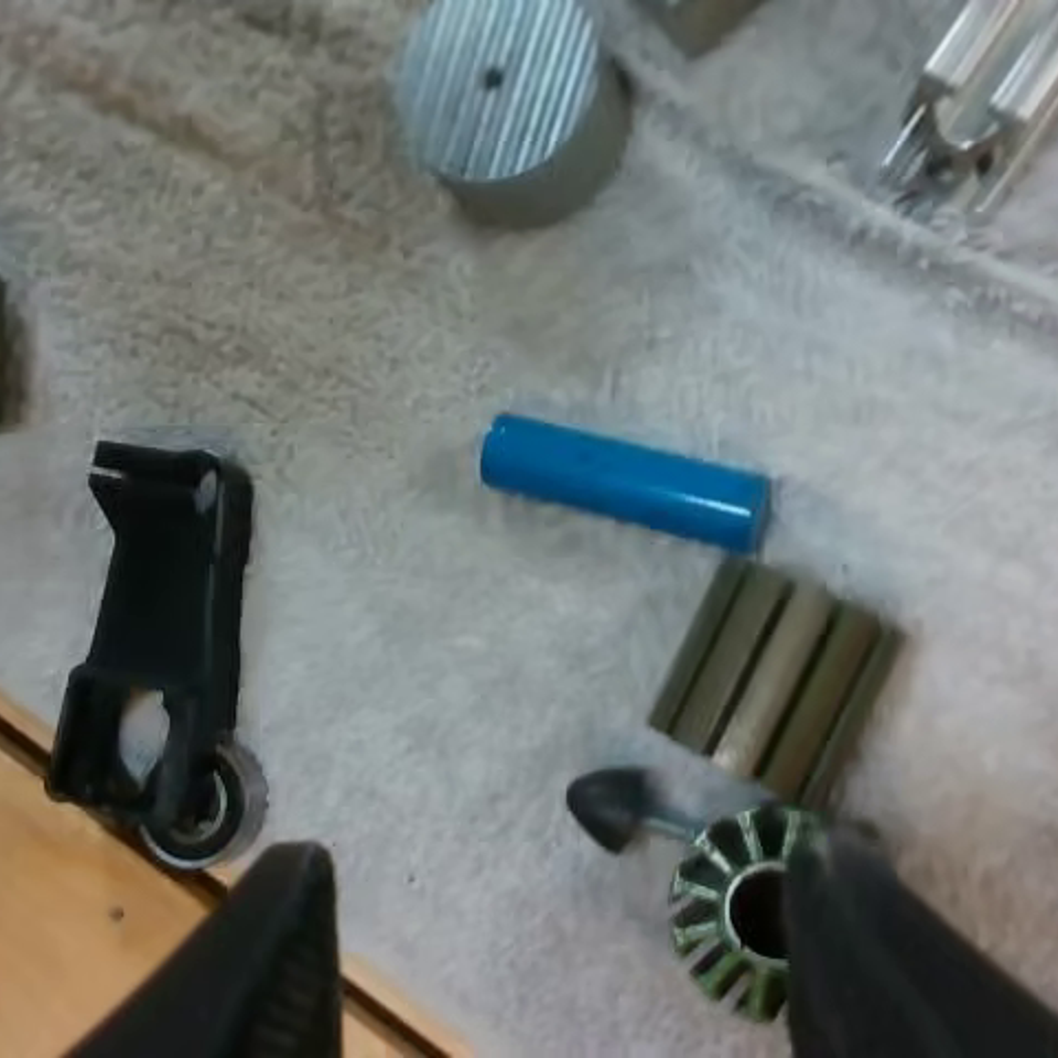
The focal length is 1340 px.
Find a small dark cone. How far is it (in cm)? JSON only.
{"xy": [618, 805], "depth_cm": 28.9}
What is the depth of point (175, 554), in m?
0.333
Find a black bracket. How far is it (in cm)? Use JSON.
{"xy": [155, 651], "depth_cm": 32.9}
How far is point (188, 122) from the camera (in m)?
0.364
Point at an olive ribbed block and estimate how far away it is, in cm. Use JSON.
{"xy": [772, 677], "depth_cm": 27.2}
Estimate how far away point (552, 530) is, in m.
0.316
